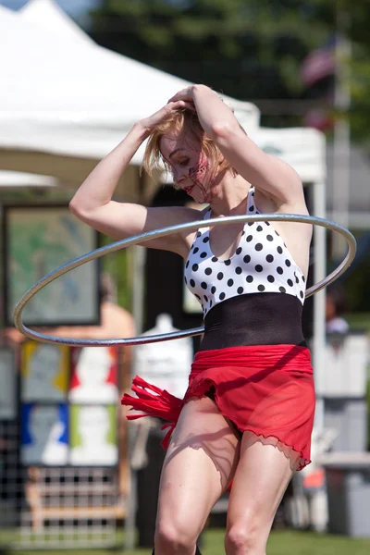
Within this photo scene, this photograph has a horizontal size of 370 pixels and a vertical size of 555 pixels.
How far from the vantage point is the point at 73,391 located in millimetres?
14047

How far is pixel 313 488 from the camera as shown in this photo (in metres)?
15.0

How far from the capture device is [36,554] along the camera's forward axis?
13.6m

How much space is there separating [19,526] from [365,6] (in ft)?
70.2

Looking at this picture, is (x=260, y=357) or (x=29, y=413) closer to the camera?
(x=260, y=357)

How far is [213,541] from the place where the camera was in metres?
14.3

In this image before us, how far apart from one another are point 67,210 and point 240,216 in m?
8.27

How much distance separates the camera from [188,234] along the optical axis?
23.8 feet

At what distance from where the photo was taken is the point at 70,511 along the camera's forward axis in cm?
1426

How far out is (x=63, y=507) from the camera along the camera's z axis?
14.4m

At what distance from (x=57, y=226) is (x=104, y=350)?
116 centimetres

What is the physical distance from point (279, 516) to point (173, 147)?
9.26 metres

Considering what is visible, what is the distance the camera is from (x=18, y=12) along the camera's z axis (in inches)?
630

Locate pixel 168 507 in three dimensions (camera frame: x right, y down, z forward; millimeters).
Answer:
(-50, 709, 6254)

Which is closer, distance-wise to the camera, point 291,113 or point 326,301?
point 326,301

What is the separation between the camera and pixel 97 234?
14320mm

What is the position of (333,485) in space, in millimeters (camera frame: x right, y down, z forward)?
(1118, 1563, 15258)

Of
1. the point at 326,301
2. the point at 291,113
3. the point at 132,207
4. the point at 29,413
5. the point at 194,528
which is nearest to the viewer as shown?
the point at 194,528

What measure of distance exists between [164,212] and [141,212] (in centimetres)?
8

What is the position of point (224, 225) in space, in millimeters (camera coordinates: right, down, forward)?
(134, -178, 6891)

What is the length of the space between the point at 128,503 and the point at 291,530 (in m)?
1.97

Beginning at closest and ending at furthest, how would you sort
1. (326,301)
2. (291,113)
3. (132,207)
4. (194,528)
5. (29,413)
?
1. (194,528)
2. (132,207)
3. (29,413)
4. (326,301)
5. (291,113)

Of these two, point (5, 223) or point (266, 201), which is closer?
point (266, 201)
